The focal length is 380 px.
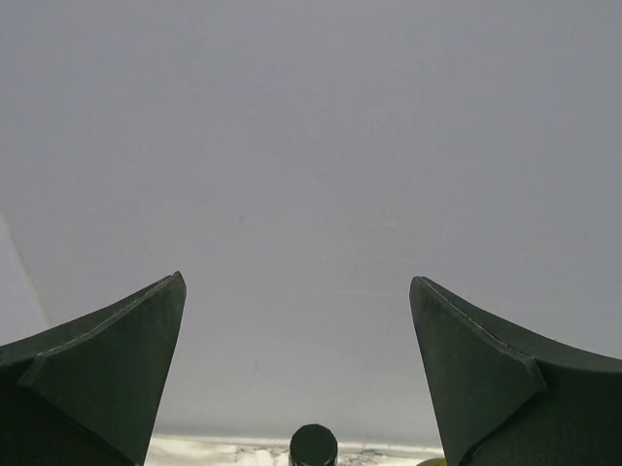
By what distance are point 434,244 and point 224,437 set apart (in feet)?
1.180

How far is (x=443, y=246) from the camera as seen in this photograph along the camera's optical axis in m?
0.342

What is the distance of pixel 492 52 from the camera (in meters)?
0.262

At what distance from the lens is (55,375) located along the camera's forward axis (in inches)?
2.96

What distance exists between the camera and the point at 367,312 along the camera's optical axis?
383 millimetres

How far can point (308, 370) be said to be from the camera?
42.7 centimetres

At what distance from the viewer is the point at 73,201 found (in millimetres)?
323

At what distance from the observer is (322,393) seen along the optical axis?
0.446 metres

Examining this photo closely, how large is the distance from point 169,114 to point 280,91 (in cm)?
8.6

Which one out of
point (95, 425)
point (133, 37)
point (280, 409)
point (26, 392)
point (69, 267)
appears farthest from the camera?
point (280, 409)

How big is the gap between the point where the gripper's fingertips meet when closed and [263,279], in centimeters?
21.9

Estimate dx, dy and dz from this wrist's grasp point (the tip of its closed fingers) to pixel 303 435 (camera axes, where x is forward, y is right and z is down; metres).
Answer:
(0.076, 0.000, 0.099)

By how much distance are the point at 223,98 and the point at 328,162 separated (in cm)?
9.2

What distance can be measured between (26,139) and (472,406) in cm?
35.4

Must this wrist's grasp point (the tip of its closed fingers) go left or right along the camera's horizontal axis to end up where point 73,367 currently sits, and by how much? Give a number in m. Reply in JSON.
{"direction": "left", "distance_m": 0.045}

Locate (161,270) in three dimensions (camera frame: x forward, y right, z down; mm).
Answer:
(359, -144, 31)

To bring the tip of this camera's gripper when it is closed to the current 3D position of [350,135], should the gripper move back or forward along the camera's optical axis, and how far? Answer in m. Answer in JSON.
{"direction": "forward", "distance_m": 0.143}

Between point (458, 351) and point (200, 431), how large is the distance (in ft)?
1.564

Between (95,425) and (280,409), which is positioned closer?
(95,425)

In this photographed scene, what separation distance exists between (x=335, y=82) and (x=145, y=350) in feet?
0.741

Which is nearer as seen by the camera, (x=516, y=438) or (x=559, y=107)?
(x=516, y=438)

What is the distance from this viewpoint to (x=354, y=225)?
33.3cm

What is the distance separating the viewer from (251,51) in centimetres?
26.4

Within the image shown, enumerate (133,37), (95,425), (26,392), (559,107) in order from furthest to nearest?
(559,107), (133,37), (95,425), (26,392)

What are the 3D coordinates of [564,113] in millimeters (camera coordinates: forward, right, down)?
(281, 186, -93)

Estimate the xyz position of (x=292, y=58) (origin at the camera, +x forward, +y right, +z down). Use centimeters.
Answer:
(26.6, -1.6, -12.6)
